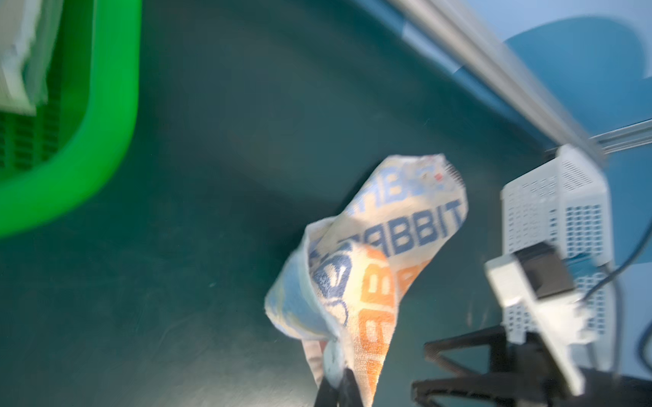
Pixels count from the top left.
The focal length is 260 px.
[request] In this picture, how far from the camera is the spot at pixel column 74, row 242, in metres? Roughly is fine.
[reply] It's 0.18 metres away.
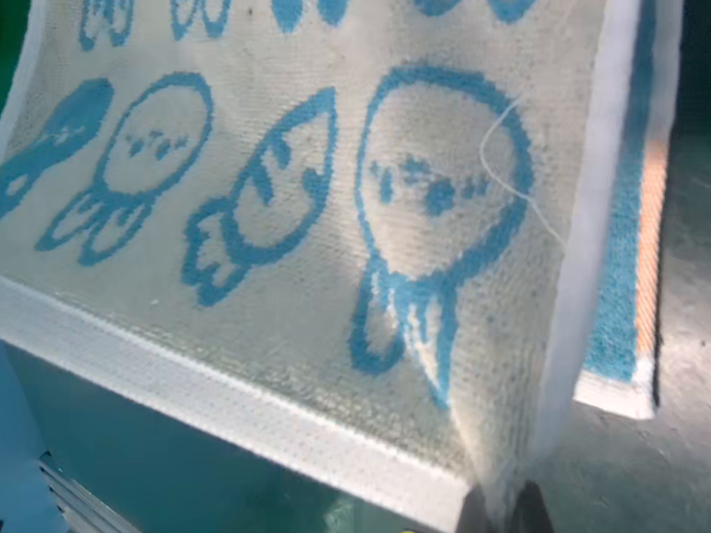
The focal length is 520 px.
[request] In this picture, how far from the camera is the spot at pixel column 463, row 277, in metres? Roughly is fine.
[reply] It's 0.11 metres away.
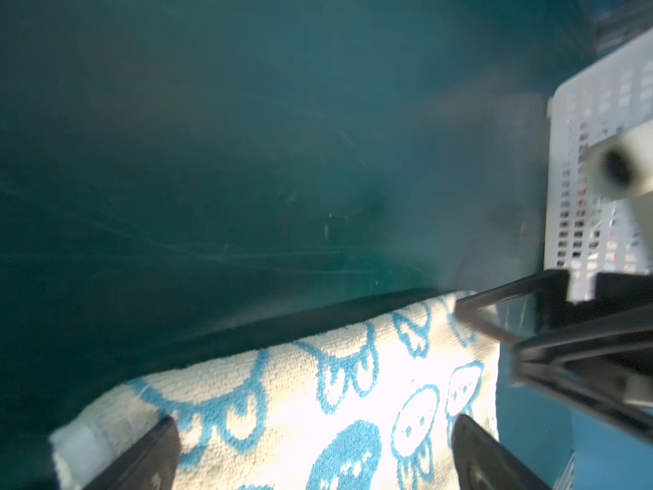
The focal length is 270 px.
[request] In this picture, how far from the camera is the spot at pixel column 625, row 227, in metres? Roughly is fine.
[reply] It's 0.27 metres away.
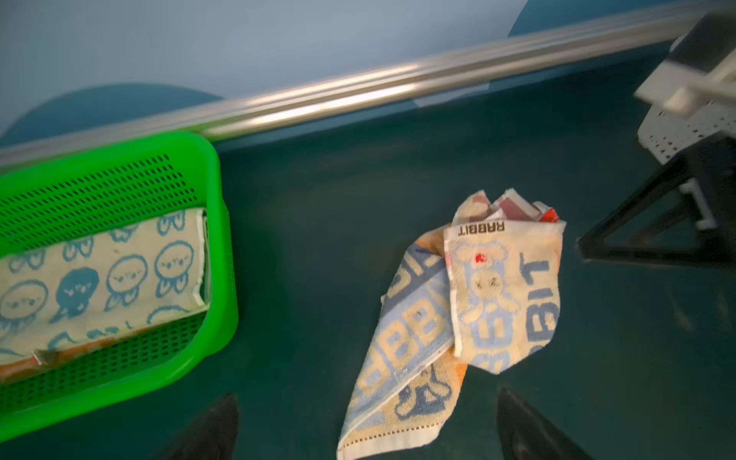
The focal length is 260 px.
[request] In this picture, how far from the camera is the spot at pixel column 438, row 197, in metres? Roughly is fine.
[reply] It's 0.35 metres away.
